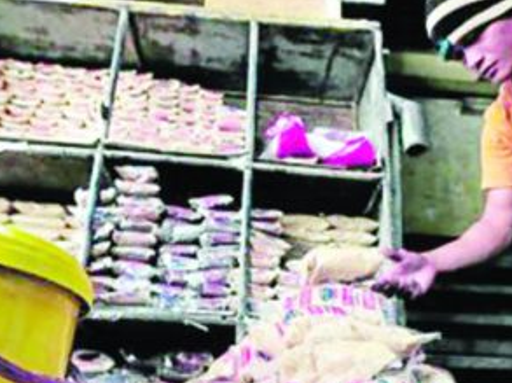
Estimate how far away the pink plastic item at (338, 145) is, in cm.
261.8
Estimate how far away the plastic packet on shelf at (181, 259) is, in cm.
254.5
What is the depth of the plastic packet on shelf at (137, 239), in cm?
250.2
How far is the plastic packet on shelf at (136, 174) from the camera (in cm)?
254.9
